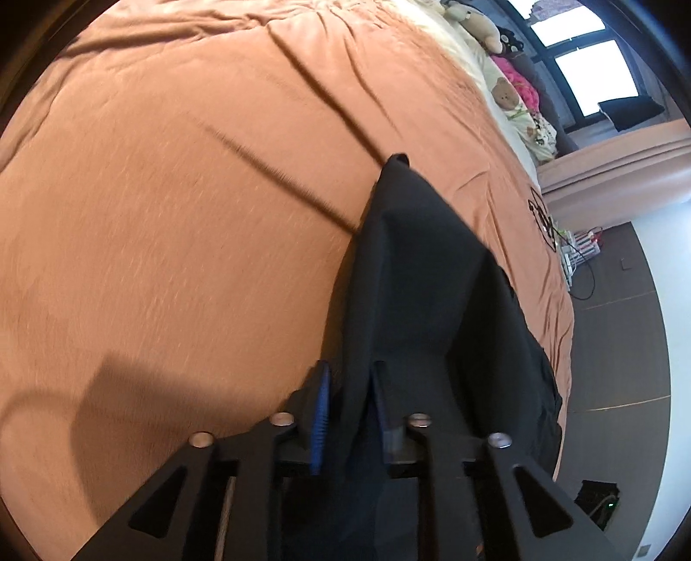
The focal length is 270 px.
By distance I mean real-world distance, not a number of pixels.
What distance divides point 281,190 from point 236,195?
2.7cm

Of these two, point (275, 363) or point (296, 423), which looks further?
point (275, 363)

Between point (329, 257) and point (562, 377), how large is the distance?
0.819 metres

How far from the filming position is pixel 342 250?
154 millimetres

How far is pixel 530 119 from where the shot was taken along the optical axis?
98.0cm

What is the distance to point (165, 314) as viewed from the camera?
0.290 ft

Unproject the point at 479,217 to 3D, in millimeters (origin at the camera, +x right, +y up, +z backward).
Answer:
(190, 114, -328)

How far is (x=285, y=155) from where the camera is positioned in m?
0.138

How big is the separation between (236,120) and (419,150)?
0.224m

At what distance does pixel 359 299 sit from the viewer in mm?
134

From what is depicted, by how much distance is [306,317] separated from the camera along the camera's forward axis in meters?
0.130

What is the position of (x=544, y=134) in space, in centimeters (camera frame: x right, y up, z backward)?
(118.4, 96.9, -100.7)

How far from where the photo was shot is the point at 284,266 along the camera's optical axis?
0.418 ft

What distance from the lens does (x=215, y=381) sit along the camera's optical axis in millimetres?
97

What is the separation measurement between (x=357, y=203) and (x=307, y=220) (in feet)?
0.141

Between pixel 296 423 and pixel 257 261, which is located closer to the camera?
pixel 296 423

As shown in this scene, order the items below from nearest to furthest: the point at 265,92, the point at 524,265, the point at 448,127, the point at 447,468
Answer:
the point at 447,468
the point at 265,92
the point at 448,127
the point at 524,265
